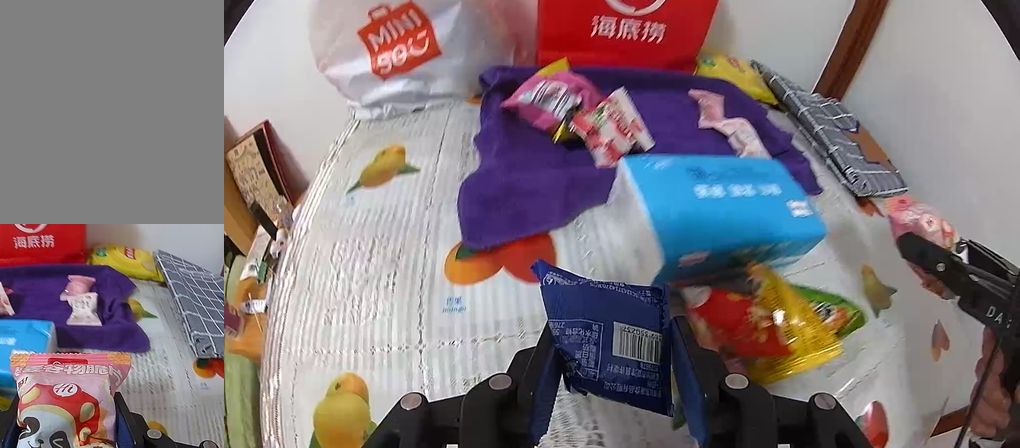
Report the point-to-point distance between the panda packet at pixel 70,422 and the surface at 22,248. 0.426 m
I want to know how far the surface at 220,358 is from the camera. 0.304 m
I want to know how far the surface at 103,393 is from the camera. 0.092 m
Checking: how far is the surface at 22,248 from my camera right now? 0.379 m
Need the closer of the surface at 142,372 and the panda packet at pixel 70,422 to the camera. The panda packet at pixel 70,422
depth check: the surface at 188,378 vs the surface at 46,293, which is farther The surface at 46,293
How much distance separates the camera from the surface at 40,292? 0.372 m
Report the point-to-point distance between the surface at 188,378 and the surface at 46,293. 0.298 m
